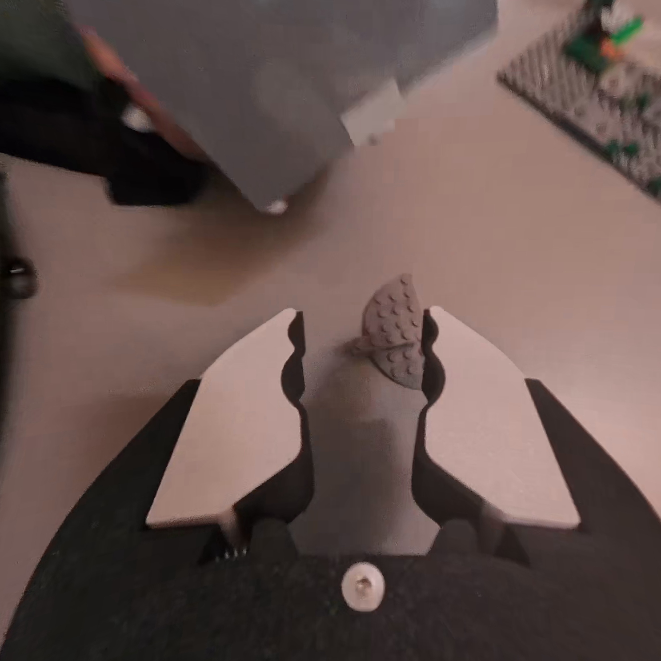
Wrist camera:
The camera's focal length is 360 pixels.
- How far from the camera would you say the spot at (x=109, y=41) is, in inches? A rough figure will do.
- Maybe 3 inches.
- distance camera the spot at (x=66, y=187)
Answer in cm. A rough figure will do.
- 23 centimeters, roughly.
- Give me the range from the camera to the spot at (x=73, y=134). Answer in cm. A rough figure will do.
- The camera is 22 centimeters from the spot at (x=73, y=134).
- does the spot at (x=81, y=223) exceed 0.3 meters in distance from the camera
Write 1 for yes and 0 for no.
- 0
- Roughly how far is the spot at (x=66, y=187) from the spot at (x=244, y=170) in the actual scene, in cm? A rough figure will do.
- Around 20 centimeters.
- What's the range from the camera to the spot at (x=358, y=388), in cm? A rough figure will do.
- 18 centimeters or so.
